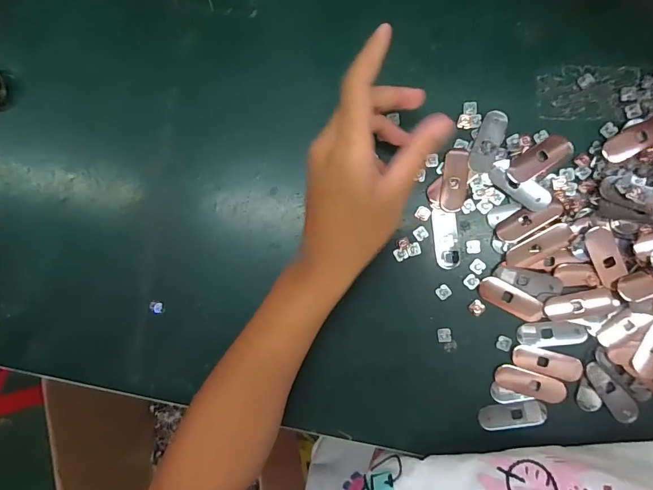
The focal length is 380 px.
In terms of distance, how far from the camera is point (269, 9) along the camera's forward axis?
1.059ft

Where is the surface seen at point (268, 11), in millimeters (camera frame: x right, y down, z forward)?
(-49, -198, 323)

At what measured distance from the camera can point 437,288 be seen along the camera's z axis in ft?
0.98

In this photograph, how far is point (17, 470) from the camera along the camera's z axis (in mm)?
1271

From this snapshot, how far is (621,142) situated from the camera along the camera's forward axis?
11.03 inches

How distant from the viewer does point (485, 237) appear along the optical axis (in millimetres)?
296

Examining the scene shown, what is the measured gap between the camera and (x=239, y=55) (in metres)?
0.32

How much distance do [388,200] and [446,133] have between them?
53 mm

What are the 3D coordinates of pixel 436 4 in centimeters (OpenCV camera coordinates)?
(8.8, -19.1, 30.2)

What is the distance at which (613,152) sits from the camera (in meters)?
0.28

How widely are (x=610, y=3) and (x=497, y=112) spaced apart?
4.67 inches

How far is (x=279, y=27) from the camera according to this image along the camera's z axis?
1.058ft

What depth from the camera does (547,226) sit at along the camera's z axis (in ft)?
0.94

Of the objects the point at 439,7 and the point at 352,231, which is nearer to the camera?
the point at 352,231

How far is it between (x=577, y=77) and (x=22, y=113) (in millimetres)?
483

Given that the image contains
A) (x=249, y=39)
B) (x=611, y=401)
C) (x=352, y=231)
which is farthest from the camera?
(x=249, y=39)

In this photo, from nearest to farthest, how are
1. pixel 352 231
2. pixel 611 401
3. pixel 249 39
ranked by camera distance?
pixel 352 231, pixel 611 401, pixel 249 39

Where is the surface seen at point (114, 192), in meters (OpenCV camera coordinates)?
(-0.187, -0.046, 0.336)

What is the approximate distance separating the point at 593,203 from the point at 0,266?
51.1 cm

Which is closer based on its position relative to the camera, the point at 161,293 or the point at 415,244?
the point at 415,244

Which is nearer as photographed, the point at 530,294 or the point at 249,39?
the point at 530,294

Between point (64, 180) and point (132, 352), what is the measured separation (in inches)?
6.63

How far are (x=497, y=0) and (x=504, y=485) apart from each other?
0.35 meters
